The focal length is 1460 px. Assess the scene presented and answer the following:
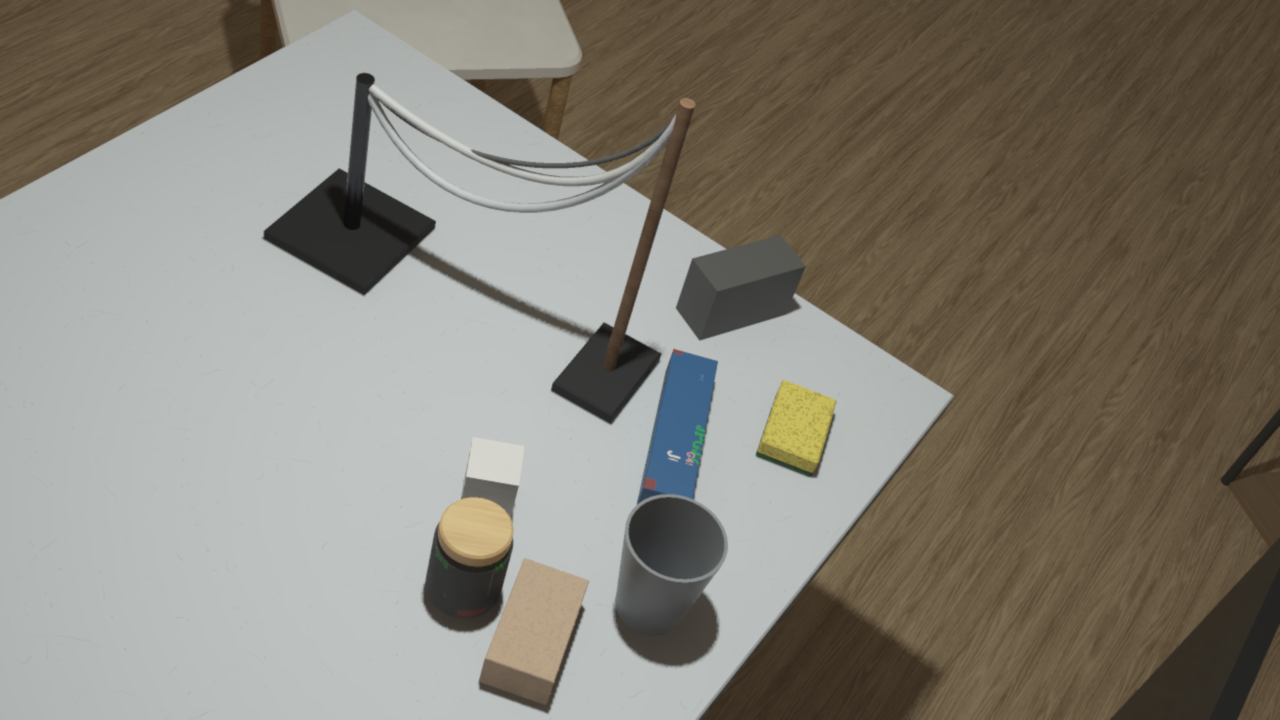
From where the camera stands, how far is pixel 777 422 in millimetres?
1445

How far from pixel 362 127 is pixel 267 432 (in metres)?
0.310

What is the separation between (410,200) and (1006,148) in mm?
1828

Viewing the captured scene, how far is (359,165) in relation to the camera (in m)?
1.447

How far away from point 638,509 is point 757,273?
369 mm

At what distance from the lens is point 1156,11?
3.594 metres

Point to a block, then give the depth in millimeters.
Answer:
[739, 287], 1495 millimeters

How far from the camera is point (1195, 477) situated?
2.539m

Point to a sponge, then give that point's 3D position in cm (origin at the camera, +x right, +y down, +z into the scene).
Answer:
(796,428), at (15.5, 6.8, 144.5)

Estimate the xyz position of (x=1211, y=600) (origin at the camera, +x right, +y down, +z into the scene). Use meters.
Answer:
(0.926, 0.390, 2.359)

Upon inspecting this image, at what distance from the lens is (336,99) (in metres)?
1.666

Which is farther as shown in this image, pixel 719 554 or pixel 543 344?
pixel 543 344

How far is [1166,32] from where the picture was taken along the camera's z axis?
3.536m

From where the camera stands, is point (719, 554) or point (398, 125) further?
point (398, 125)

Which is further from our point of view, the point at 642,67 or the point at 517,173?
the point at 642,67

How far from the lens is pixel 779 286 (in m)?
1.536

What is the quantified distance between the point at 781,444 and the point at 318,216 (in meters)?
0.534

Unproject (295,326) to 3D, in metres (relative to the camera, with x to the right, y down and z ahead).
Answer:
(-0.338, -0.033, 1.428)

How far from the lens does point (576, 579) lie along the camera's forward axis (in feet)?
4.119
